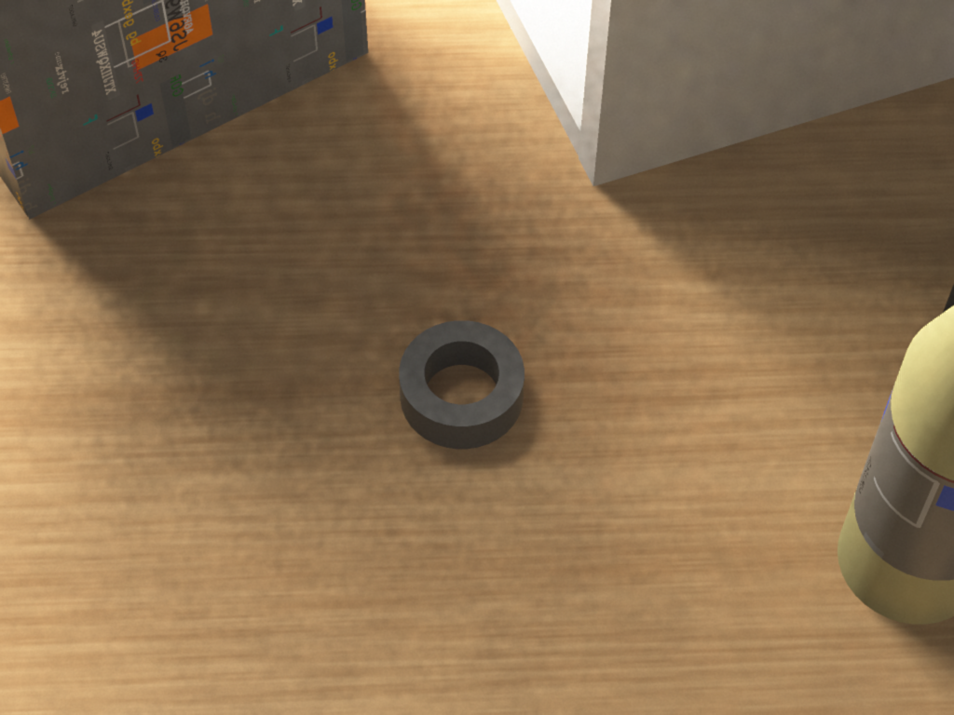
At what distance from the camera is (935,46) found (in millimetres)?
891

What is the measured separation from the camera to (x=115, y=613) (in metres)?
0.76

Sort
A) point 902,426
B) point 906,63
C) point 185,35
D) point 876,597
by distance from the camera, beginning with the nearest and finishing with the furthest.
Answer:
point 902,426 → point 876,597 → point 185,35 → point 906,63

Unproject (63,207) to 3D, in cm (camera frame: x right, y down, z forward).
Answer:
(-19.1, -7.0, 87.1)

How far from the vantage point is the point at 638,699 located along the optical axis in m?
0.74

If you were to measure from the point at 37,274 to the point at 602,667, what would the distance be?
1.026 feet

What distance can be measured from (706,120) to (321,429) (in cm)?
23.2

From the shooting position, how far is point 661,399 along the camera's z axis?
81.7 cm

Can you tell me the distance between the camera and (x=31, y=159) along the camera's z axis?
0.84 m

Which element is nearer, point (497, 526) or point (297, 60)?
point (497, 526)

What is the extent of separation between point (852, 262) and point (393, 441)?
0.23 metres

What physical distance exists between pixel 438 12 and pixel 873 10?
0.22m

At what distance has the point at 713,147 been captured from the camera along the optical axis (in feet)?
2.92

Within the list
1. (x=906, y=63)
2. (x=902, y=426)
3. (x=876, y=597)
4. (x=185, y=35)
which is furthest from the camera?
(x=906, y=63)

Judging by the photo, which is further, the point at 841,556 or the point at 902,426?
the point at 841,556

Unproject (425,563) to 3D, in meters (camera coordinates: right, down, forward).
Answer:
(-0.021, 0.085, 0.773)

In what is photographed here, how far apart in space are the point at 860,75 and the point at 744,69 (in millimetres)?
71

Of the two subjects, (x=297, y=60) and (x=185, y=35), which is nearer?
(x=185, y=35)

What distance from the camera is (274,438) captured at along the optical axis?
0.81 meters

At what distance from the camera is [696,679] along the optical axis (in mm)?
746

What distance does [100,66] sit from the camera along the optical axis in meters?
0.82

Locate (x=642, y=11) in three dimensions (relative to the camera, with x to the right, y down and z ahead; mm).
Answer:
(69, -145, 789)

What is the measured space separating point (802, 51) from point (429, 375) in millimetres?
227
